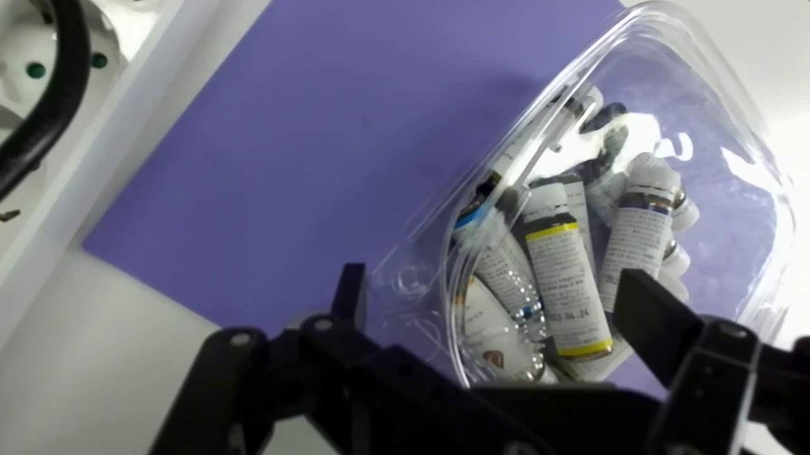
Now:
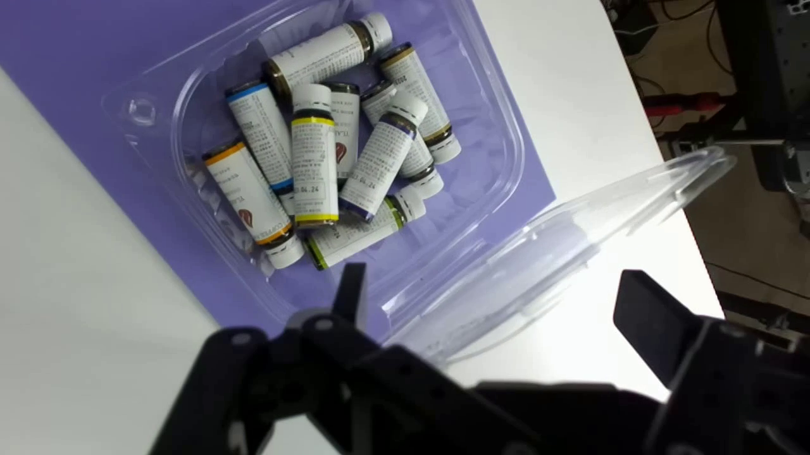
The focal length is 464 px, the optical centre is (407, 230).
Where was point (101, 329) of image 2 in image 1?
out of view
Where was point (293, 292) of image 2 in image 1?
hidden
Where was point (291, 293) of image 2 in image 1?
hidden
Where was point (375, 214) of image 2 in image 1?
hidden
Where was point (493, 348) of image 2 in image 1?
hidden
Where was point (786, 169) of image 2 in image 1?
out of view
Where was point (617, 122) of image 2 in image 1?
out of view
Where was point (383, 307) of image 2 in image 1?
hidden
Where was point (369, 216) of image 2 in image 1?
hidden
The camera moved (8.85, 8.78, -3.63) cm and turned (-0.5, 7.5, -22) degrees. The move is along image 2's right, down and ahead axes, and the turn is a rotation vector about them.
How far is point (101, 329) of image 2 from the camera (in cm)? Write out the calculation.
Match in image 1: out of view, so can't triangulate
Depth by eye ≈ 25.9 cm
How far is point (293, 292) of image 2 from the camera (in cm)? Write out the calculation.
Match in image 1: hidden, so can't triangulate
Depth by eye ≈ 30.0 cm
